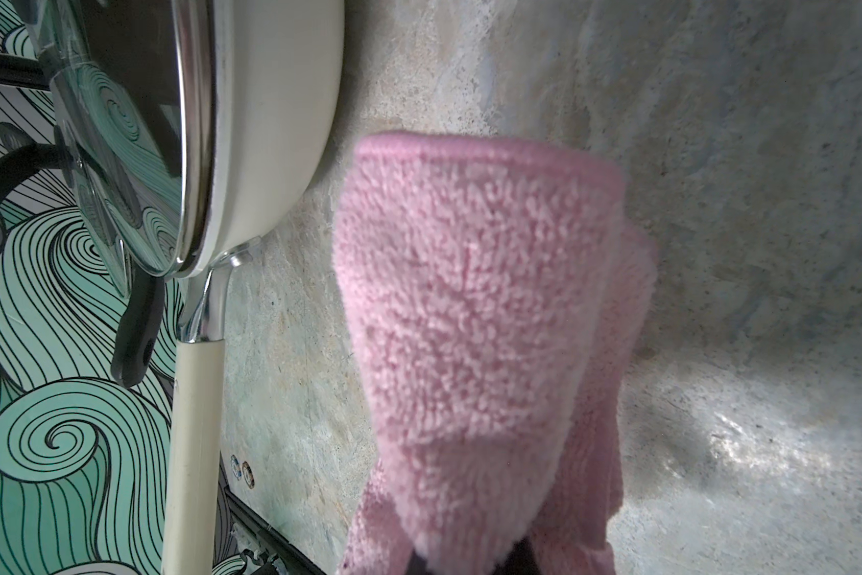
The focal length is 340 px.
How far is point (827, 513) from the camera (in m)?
0.105
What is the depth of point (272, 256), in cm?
33.7
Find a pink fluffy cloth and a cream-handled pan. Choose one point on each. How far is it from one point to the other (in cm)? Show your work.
Pink fluffy cloth: at (496, 262), depth: about 5.6 cm
Cream-handled pan: at (193, 77), depth: about 12.2 cm
Difference in the image plane: about 12.1 cm
Depth difference = 12.2 - 5.6 = 6.6 cm
Total distance = sqrt(difference in the image plane^2 + depth difference^2) = sqrt(12.1^2 + 6.6^2) = 13.8 cm
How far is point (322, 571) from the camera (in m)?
0.401
